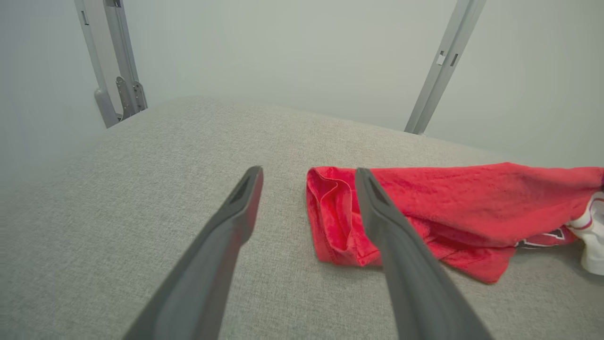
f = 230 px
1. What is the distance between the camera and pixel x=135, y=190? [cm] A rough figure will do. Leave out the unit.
24
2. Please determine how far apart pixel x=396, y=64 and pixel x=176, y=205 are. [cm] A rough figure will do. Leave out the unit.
69
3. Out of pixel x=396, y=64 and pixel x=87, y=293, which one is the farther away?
pixel x=396, y=64
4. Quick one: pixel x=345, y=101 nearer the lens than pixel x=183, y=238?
no
